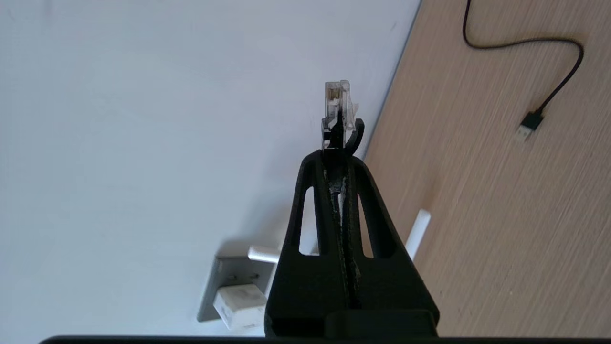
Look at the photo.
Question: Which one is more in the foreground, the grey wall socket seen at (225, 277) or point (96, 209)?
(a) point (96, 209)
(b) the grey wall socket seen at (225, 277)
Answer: (a)

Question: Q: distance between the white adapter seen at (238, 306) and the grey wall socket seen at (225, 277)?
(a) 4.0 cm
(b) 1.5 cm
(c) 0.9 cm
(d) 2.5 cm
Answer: (a)

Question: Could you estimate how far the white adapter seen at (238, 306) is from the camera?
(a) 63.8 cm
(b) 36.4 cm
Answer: (b)

